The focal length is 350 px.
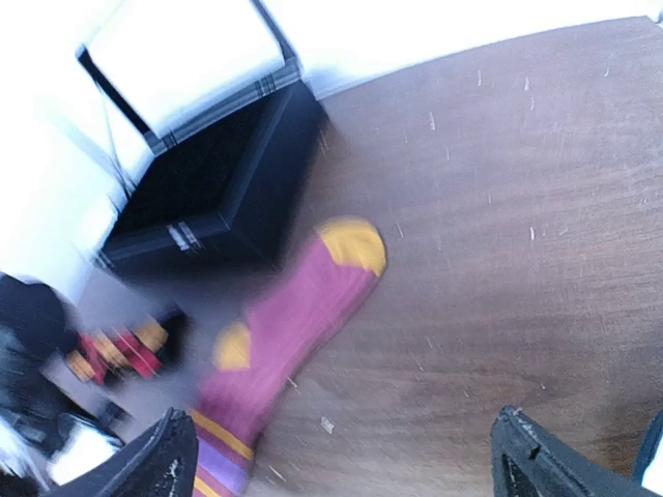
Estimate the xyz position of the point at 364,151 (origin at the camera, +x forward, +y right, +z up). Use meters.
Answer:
(0.356, 0.028, 0.098)

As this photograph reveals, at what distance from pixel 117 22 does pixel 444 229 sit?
0.551 m

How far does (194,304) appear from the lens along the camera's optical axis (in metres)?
0.356

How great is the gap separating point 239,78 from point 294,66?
116 millimetres

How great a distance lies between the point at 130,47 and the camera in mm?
432

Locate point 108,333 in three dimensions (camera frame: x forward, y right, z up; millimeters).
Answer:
(423, -330, -126)

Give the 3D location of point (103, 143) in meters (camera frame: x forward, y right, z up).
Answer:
(0.742, -0.603, 0.266)

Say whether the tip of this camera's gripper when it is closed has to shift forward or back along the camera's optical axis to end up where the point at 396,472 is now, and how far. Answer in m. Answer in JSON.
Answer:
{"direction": "forward", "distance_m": 0.089}

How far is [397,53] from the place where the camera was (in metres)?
0.453

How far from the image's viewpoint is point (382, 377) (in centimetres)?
22.1

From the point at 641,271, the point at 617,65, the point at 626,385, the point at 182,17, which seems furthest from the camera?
the point at 182,17

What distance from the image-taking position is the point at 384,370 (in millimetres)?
223

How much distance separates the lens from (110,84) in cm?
48.8

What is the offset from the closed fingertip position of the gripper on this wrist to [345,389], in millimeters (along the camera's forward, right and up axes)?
(136, 4, -44)

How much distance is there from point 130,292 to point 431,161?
0.434 m

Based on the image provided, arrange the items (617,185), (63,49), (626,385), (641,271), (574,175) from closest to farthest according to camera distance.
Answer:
(626,385)
(641,271)
(617,185)
(574,175)
(63,49)

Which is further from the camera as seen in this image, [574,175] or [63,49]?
[63,49]

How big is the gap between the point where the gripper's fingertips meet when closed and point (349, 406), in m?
0.139

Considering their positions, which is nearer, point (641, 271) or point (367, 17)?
point (641, 271)

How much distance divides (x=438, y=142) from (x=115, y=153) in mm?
831

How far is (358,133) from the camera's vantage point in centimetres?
37.9

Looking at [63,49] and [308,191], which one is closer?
[308,191]

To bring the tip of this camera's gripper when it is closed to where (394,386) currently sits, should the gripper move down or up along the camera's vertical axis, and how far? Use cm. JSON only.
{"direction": "down", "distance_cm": 3.6}

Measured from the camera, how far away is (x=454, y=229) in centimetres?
25.5

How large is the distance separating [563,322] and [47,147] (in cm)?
100.5

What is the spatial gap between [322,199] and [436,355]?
194 mm

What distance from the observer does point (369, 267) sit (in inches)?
10.78
